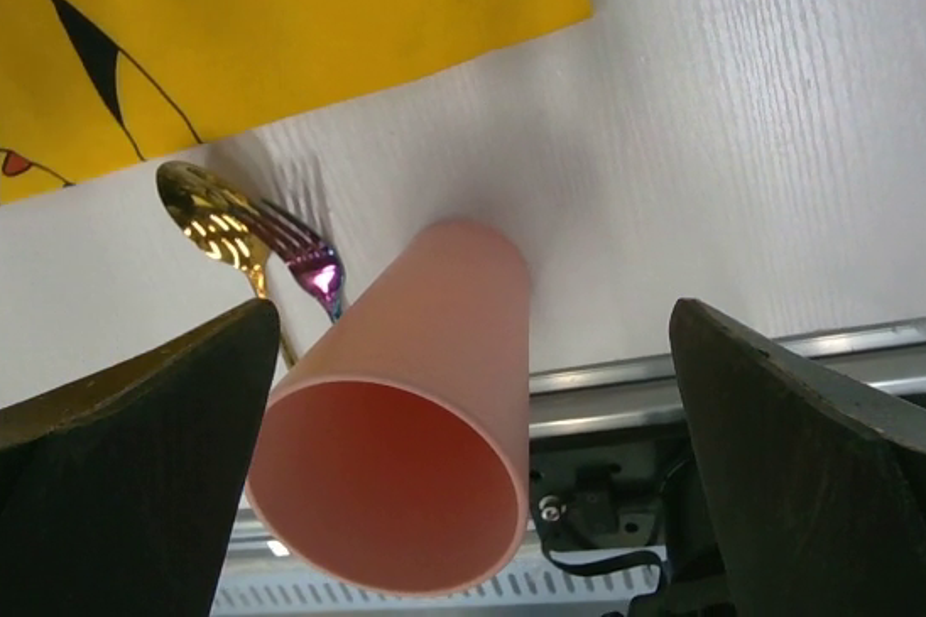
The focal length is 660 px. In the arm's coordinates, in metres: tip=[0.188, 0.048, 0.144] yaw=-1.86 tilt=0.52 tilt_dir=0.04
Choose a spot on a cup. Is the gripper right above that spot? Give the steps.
Cup: at (406, 440)
Where the gripper would land: (535, 144)
Error right in the picture: about -0.035 m
Error up in the picture: about -0.093 m
Picture right, in the arm's axes = (cos(yaw), sin(yaw)) = (cos(-1.86), sin(-1.86)) = (-0.285, -0.958)
Picture up, in the arm's axes = (-sin(yaw), cos(yaw)) = (0.958, -0.285)
Move = error right * picture right + error up * picture up = -0.035 * (-0.285, -0.958) + (-0.093) * (0.958, -0.285) = (-0.079, 0.060) m
Goal = tip + move = (0.188, 0.048) + (-0.079, 0.060) = (0.109, 0.108) m
Distance to move = sqrt((-0.079)^2 + 0.060^2) = 0.099 m
Lined up (within 0.02 m)? 0.099 >= 0.02, so no
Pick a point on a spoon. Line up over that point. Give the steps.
Spoon: at (210, 217)
Where the gripper would land: (535, 144)
Error right in the picture: about -0.139 m
Error up in the picture: about -0.036 m
Picture right, in the arm's axes = (cos(yaw), sin(yaw)) = (cos(-1.86), sin(-1.86)) = (-0.285, -0.958)
Picture up, in the arm's axes = (-sin(yaw), cos(yaw)) = (0.958, -0.285)
Move = error right * picture right + error up * picture up = -0.139 * (-0.285, -0.958) + (-0.036) * (0.958, -0.285) = (0.005, 0.143) m
Goal = tip + move = (0.188, 0.048) + (0.005, 0.143) = (0.193, 0.191) m
Distance to move = sqrt(0.005^2 + 0.143^2) = 0.143 m
Lined up before moving (within 0.02 m)? 0.143 >= 0.02, so no
